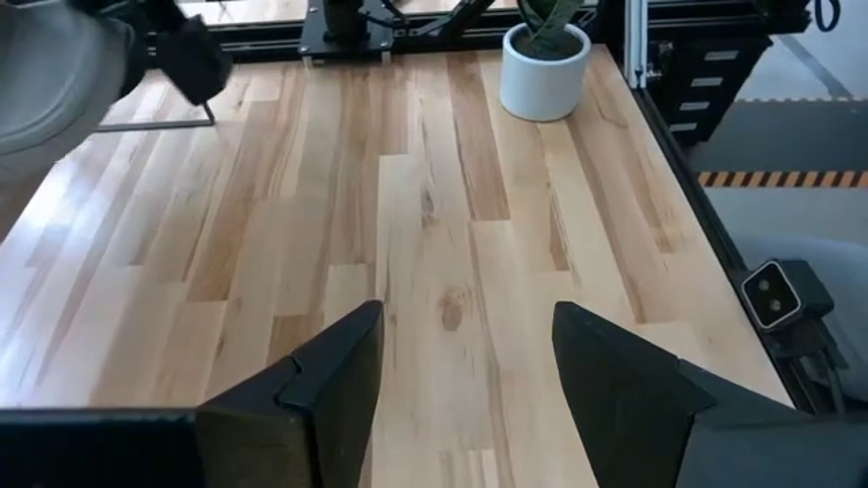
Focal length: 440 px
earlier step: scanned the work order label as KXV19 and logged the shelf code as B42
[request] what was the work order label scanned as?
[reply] KXV19
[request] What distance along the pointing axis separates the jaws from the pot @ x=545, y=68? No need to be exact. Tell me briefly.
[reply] 40 cm more.
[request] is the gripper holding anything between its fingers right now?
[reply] no, it's empty
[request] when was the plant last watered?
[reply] i can't tell from the photo when it was last watered.
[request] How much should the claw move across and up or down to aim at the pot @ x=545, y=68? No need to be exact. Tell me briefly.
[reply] 10 cm right and 8 cm up, then it's aligned.
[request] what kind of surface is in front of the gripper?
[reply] a light wooden tabletop
